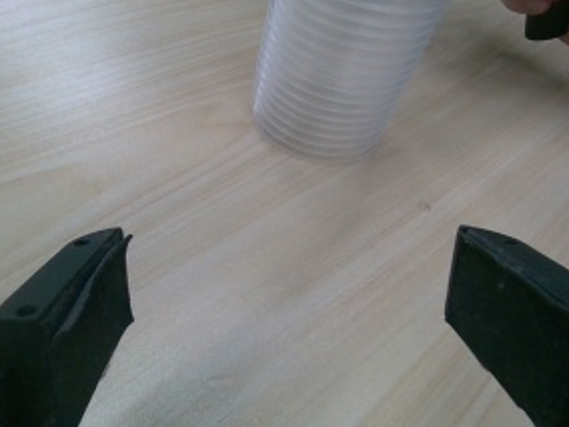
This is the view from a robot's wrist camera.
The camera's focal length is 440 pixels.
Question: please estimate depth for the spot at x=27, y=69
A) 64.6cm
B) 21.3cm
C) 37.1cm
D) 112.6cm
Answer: B

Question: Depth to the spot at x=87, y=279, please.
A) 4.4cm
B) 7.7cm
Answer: B

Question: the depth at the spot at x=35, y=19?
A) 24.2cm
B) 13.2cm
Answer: A

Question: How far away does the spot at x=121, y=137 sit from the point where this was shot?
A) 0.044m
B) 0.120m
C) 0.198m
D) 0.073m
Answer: C

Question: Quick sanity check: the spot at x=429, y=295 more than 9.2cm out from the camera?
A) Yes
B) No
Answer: A

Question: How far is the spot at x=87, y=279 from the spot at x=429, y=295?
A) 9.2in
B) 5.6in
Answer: B

